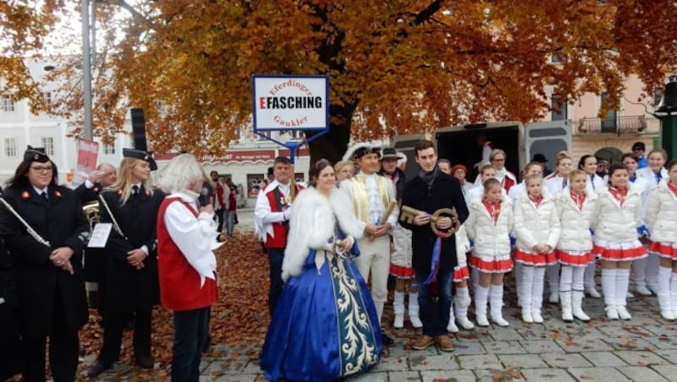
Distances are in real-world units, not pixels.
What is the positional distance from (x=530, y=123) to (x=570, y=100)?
106 inches

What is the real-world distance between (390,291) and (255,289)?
2368mm

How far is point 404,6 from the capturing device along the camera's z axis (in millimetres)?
9492

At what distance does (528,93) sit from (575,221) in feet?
23.6

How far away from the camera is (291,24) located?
7.97 meters

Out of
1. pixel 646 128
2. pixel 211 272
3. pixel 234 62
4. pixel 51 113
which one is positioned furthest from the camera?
pixel 646 128

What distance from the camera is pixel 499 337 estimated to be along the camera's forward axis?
5.38 m

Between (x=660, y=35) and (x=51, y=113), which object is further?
(x=51, y=113)

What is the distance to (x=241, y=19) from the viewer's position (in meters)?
8.16

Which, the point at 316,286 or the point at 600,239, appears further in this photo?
the point at 600,239

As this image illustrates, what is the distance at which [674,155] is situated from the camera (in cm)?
943

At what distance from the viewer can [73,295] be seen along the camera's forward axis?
405cm

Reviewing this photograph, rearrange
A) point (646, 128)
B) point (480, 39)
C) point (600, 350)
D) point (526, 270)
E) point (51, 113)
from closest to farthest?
1. point (600, 350)
2. point (526, 270)
3. point (480, 39)
4. point (51, 113)
5. point (646, 128)

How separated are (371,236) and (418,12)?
22.7 feet

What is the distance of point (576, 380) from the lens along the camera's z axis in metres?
4.20

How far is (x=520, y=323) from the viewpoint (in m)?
5.86

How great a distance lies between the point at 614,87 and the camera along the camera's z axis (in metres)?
11.6

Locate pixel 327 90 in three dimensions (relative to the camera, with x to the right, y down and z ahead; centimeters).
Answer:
(-12, -109, 566)

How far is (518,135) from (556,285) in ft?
15.5

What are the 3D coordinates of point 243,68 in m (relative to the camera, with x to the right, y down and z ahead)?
(-1.48, -1.91, 8.12)

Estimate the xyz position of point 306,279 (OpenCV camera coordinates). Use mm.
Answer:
(-269, 751, 4418)

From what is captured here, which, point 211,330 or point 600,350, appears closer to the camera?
point 600,350

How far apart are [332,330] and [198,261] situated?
4.06 feet
